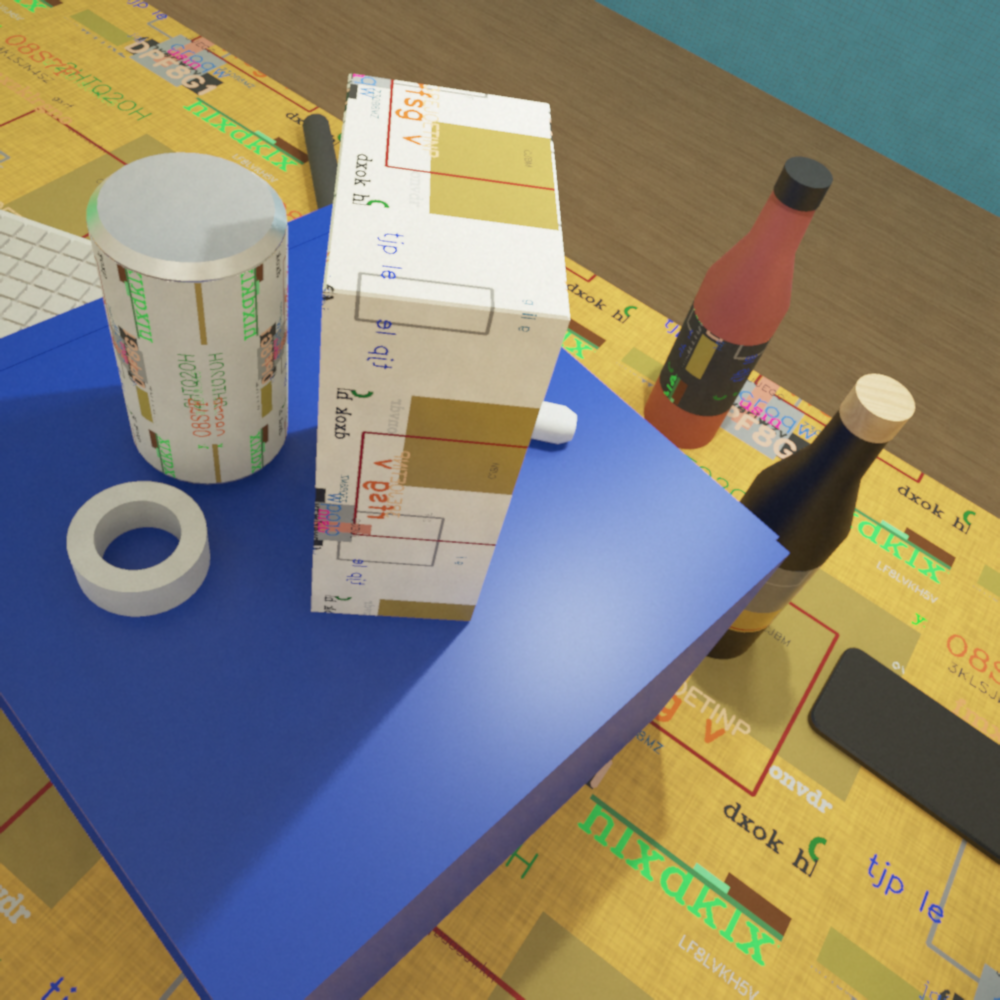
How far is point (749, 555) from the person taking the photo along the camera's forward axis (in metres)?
0.43

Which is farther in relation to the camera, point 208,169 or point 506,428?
point 208,169

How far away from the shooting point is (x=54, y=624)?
354 mm

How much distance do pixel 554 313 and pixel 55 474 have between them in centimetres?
24.9

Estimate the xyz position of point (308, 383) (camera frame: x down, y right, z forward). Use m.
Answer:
(-0.055, -0.091, 0.444)

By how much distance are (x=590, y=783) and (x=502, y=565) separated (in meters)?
0.21

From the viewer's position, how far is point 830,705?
1.997 ft

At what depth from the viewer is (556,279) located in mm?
255

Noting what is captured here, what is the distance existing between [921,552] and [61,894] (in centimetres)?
61.2

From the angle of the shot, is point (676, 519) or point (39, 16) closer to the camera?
point (676, 519)

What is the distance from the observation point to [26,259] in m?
0.69

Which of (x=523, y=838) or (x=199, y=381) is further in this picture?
(x=523, y=838)

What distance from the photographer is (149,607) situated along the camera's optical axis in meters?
0.36

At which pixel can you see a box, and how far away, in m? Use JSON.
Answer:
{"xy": [431, 342], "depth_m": 0.254}

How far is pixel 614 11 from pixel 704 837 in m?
2.81

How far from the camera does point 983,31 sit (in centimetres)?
228.9

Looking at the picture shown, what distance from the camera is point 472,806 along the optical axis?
34.2 cm

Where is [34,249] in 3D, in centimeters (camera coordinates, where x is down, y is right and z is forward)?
(-18.8, -34.8, 70.1)
